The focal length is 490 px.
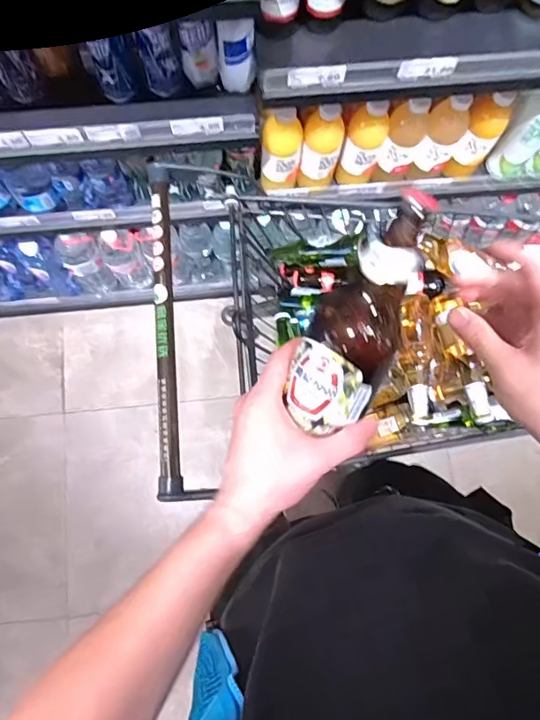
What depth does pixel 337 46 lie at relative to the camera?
32.52 inches

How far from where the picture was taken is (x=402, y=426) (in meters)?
0.83

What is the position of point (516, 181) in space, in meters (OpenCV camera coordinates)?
(0.585, -0.424, 1.170)

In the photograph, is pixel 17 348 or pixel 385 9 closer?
pixel 385 9

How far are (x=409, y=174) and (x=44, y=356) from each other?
1.18 meters

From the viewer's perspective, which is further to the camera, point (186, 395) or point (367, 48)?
point (186, 395)

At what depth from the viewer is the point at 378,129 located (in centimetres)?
96.2

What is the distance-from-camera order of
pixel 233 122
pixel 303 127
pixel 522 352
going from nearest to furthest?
pixel 522 352, pixel 233 122, pixel 303 127

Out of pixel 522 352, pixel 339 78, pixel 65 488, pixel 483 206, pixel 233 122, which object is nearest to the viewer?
pixel 522 352

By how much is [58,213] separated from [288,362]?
0.90 m

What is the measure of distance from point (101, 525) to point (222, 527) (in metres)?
1.27

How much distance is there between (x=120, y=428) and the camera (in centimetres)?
153.5

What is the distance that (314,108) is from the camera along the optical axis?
92.1 centimetres

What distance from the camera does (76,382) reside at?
153.5cm

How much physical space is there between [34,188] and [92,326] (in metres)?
0.61

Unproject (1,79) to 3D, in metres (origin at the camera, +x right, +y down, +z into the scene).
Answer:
(-0.448, -0.467, 0.822)

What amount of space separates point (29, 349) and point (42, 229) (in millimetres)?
529

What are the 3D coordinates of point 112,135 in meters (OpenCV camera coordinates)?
(-0.272, -0.388, 0.852)

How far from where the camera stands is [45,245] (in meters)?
1.22

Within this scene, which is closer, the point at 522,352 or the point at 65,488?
the point at 522,352

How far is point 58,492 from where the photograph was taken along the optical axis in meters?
1.48

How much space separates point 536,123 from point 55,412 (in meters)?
1.45

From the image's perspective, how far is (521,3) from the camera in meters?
0.80
